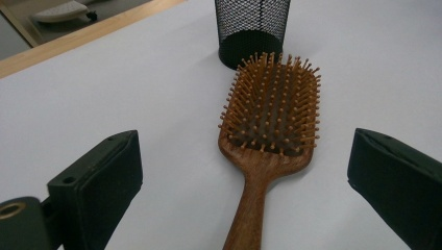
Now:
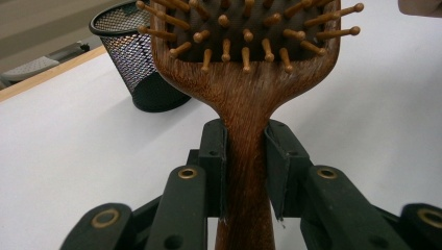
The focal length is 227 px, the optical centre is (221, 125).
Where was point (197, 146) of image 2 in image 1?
hidden
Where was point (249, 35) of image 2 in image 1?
moved
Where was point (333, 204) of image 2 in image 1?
on the gripper
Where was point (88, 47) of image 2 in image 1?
out of view
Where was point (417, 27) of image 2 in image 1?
out of view
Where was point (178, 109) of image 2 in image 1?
hidden
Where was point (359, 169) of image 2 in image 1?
out of view
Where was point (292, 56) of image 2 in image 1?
on the gripper
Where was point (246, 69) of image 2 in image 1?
moved
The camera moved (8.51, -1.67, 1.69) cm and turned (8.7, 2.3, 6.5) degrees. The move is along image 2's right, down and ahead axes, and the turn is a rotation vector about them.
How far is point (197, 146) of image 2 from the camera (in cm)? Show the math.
Match in image 1: hidden, so can't triangulate
Depth: about 21.8 cm
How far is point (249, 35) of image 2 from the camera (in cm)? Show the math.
Match in image 1: it moved, so can't triangulate
Depth: about 8.3 cm
